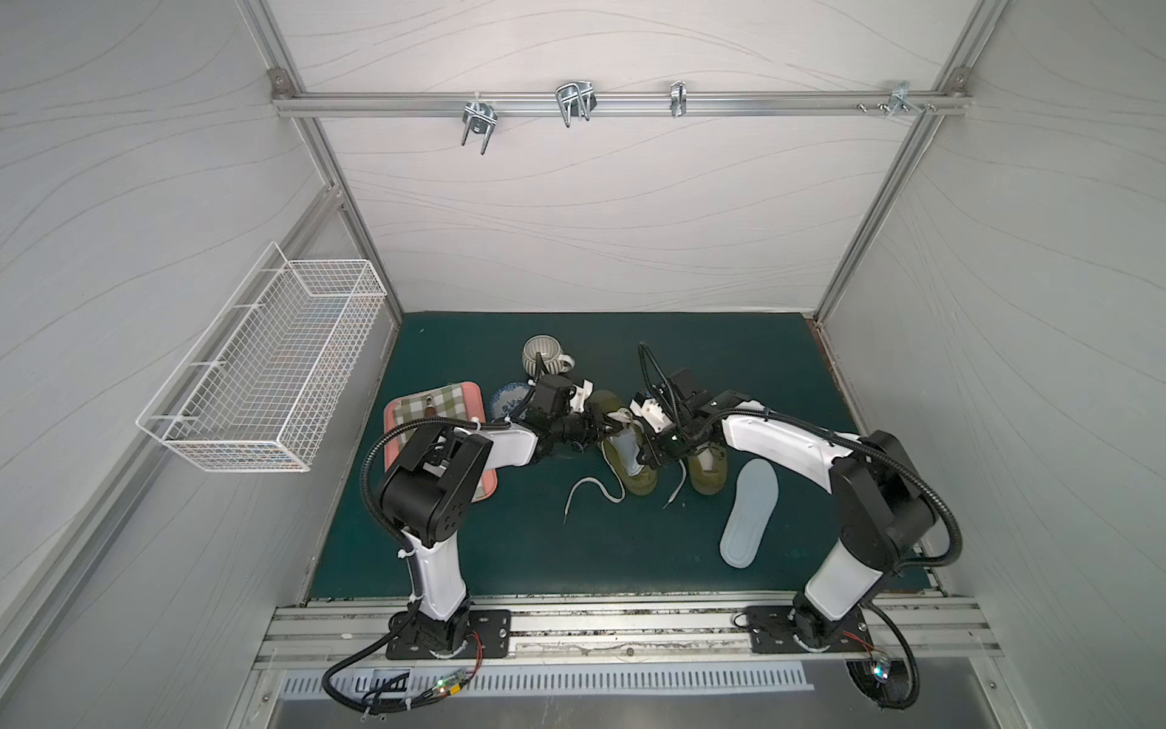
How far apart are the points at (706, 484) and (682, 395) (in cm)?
25.6
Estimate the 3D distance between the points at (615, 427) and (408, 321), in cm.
68.6
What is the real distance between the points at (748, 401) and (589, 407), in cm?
31.5
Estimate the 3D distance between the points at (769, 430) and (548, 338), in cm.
63.1
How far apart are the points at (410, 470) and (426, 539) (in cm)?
8.0
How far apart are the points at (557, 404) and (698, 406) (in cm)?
24.5
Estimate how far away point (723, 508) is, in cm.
88.8
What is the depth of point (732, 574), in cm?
82.0
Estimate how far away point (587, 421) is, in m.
0.855
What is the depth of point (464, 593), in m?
0.659
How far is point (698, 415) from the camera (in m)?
0.678
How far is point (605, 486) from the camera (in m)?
0.916
